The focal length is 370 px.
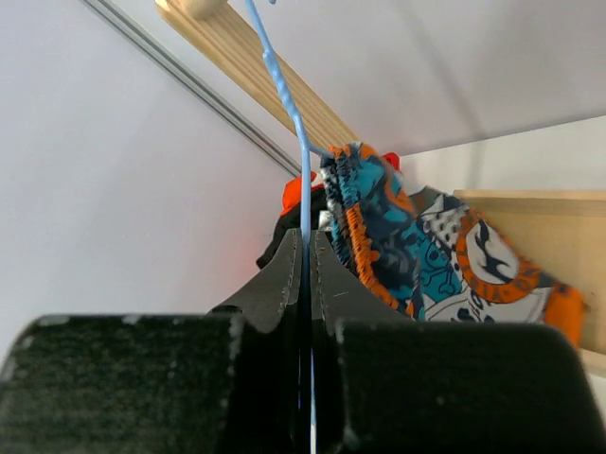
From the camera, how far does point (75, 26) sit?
74.2 centimetres

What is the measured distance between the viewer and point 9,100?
0.646 metres

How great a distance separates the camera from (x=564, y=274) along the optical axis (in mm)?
521

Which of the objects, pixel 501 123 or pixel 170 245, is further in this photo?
pixel 170 245

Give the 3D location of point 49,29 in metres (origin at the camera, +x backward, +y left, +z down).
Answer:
(-0.705, 0.499, -0.412)

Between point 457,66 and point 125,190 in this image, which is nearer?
point 457,66

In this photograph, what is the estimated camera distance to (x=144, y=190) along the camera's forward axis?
809mm

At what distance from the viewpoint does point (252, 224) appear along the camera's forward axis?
3.288ft

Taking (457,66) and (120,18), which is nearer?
(457,66)

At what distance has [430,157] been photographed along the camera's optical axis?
78.7 centimetres

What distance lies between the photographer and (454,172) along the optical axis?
29.16 inches

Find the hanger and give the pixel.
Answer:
(298, 123)

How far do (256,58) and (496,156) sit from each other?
0.556m

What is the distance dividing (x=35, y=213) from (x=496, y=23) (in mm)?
813

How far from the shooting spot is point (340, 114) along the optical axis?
72.1cm

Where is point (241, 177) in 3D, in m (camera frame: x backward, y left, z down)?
(-0.999, 0.168, -0.162)

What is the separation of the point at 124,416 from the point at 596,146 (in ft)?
2.422

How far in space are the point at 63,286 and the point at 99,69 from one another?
1.512ft
